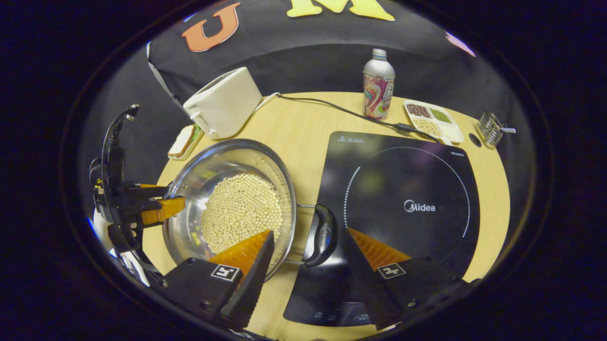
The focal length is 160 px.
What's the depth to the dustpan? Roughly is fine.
Not in this picture
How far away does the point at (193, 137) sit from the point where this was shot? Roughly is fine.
40 centimetres
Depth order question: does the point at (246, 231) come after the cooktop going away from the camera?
Yes
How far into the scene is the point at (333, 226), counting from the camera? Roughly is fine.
17 centimetres
